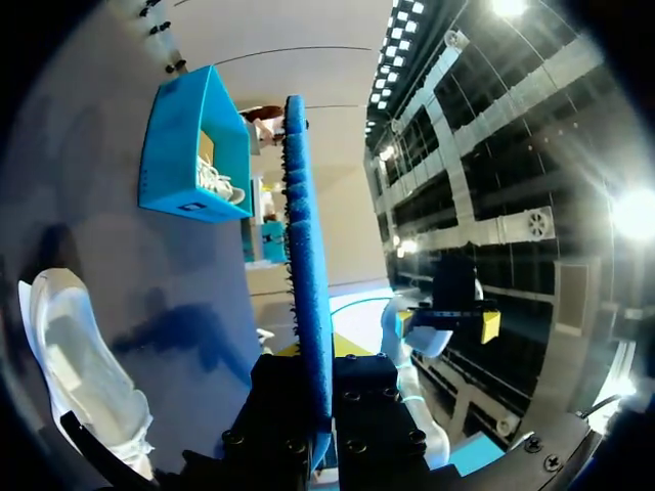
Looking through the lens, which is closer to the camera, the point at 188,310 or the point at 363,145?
the point at 188,310

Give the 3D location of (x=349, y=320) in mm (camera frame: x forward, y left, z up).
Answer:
(1930, -222, -648)

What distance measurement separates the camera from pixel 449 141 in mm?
4036

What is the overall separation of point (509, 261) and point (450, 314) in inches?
186.69

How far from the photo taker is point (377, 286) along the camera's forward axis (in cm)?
230.9

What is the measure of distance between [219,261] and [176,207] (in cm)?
33.8

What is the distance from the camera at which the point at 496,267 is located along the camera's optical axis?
360.4 cm

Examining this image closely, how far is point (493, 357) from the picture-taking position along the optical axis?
139.04 inches

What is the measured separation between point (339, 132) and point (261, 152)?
97.1 centimetres

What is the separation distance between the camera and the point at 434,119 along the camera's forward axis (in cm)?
421.6

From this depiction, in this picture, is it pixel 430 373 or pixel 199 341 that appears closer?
pixel 199 341

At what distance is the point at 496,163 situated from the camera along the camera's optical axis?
10.069ft

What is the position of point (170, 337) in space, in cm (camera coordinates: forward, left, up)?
(33.1, 31.5, -17.6)

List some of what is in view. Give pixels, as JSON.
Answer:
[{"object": "insole", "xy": [304, 257]}]

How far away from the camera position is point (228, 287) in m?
0.719

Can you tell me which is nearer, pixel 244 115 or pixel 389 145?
pixel 244 115

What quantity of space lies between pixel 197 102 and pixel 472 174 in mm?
5103

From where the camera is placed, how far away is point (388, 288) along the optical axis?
88.89 inches
